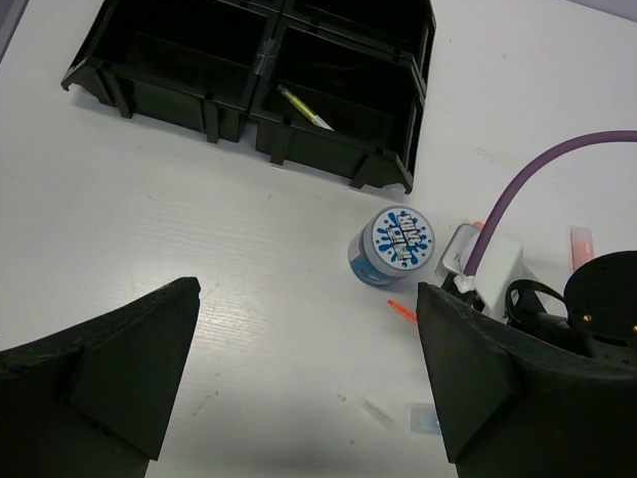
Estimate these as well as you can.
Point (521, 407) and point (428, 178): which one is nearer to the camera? point (521, 407)
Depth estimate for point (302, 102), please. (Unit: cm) 45.3
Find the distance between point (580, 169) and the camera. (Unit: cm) 52.1
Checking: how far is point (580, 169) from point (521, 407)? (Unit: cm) 55.9
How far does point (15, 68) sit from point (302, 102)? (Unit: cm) 29.3
